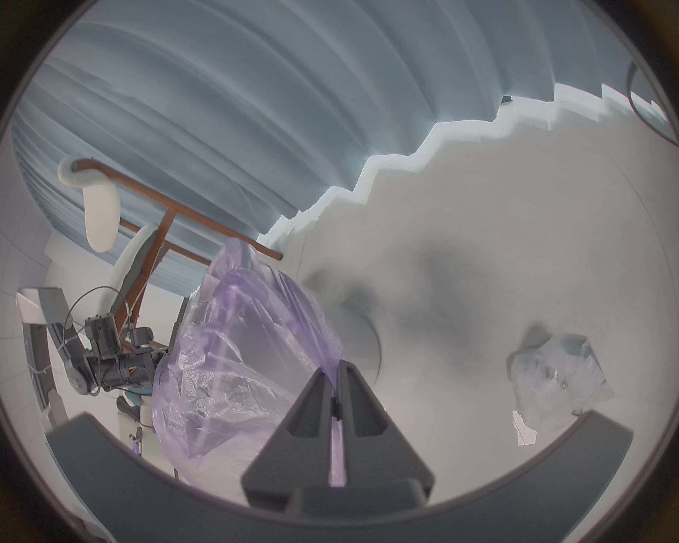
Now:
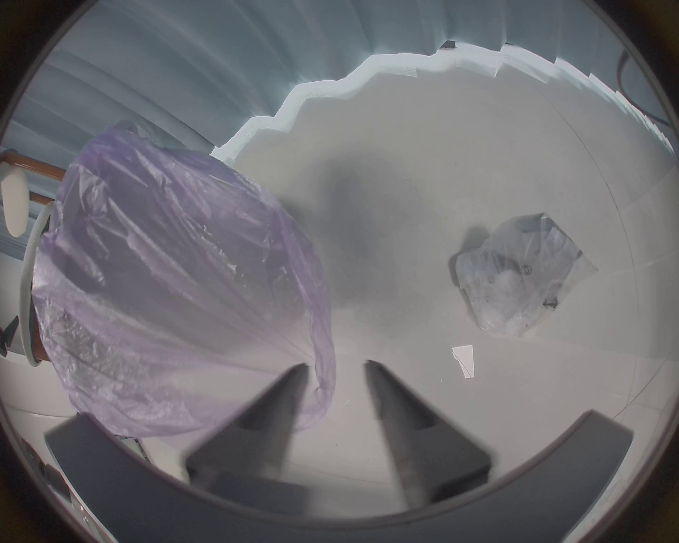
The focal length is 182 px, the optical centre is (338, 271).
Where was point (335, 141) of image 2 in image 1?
[410, 225]
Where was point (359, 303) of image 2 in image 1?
[423, 386]
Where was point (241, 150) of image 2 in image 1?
[321, 211]
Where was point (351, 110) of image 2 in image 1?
[424, 190]
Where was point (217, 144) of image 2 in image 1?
[301, 209]
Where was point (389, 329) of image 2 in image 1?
[445, 412]
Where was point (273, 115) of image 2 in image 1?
[351, 189]
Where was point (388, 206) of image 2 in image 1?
[458, 300]
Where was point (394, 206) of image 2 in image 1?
[463, 301]
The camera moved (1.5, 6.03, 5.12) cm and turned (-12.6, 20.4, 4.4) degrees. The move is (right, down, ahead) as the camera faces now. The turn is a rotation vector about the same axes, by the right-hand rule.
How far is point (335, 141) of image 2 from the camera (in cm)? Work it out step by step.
Same point in image 1: (410, 225)
Lens distortion: too large to triangulate
Depth by eye ≈ 28.4 cm
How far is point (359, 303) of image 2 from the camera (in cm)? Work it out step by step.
Same point in image 1: (423, 386)
Lens distortion: too large to triangulate
Depth by eye ≈ 21.9 cm
